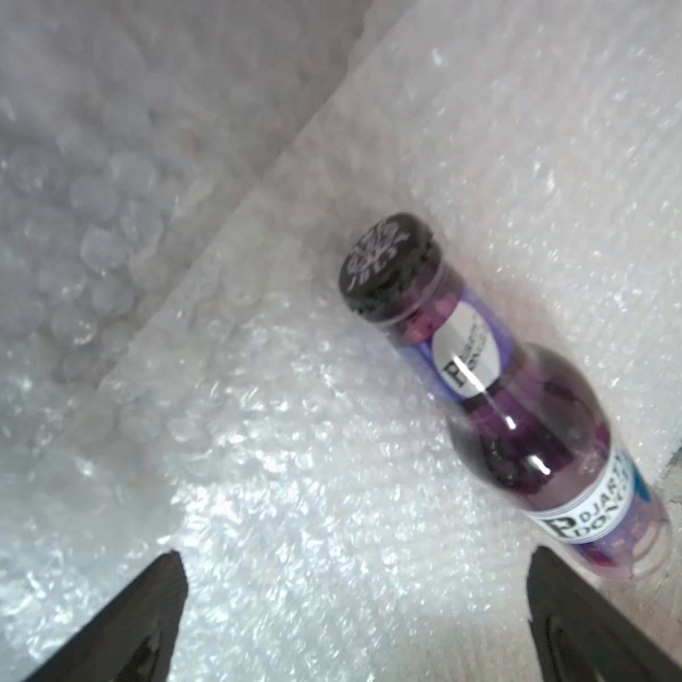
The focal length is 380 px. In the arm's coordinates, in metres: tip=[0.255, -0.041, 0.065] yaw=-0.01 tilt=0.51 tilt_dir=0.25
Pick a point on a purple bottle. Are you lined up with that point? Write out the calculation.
Purple bottle: pixel (529, 424)
Going straight down, the gripper lands at: (289, 457)
Offset right in the image ~ 0.068 m
Offset up in the image ~ 0.016 m
Image right, in the arm's axes = (cos(yaw), sin(yaw)) = (cos(-0.01), sin(-0.01)) = (1.000, -0.010)
Image up, in the arm's axes = (-sin(yaw), cos(yaw)) = (0.010, 1.000)
Move = offset right * image right + offset up * image up = 0.068 * (1.000, -0.010) + 0.016 * (0.010, 1.000) = (0.068, 0.015) m
New position = tip + move = (0.255, -0.041) + (0.068, 0.015) = (0.323, -0.026) m
Length of the move = sqrt(0.068**2 + 0.015**2) = 0.070 m
Lined up (within 0.02 m)? 0.070 >= 0.02, so no
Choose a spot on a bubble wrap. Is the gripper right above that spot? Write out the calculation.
Bubble wrap: pixel (597, 143)
Going straight down, the gripper lands at: (289, 457)
Offset right in the image ~ 0.136 m
Offset up in the image ~ 0.100 m
Image right, in the arm's axes = (cos(yaw), sin(yaw)) = (cos(-0.01), sin(-0.01)) = (1.000, -0.010)
Image up, in the arm's axes = (-sin(yaw), cos(yaw)) = (0.010, 1.000)
Move = offset right * image right + offset up * image up = 0.136 * (1.000, -0.010) + 0.100 * (0.010, 1.000) = (0.137, 0.099) m
New position = tip + move = (0.255, -0.041) + (0.137, 0.099) = (0.392, 0.058) m
Length of the move = sqrt(0.137**2 + 0.099**2) = 0.169 m
Lined up (within 0.02 m)? 0.169 >= 0.02, so no
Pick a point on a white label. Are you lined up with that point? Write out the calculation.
White label: pixel (593, 515)
Going straight down, the gripper lands at: (289, 457)
Offset right in the image ~ 0.101 m
Offset up in the image ~ -0.026 m
Image right, in the arm's axes = (cos(yaw), sin(yaw)) = (cos(-0.01), sin(-0.01)) = (1.000, -0.010)
Image up, in the arm's axes = (-sin(yaw), cos(yaw)) = (0.010, 1.000)
Move = offset right * image right + offset up * image up = 0.101 * (1.000, -0.010) + (-0.026) * (0.010, 1.000) = (0.101, -0.027) m
New position = tip + move = (0.255, -0.041) + (0.101, -0.027) = (0.356, -0.068) m
Length of the move = sqrt(0.101**2 + (-0.027)**2) = 0.105 m
Lined up (within 0.02 m)? 0.105 >= 0.02, so no
